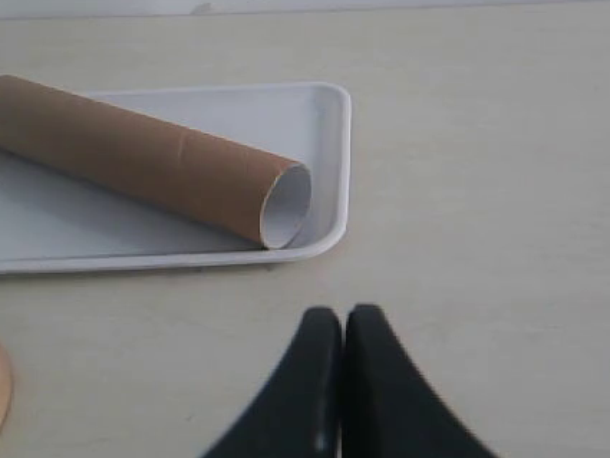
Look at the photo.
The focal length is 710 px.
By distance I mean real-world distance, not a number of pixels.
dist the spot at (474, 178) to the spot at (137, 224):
21 cm.
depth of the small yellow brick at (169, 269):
Small yellow brick not found.
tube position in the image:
(135, 158)
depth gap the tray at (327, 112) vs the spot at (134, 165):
9 cm.
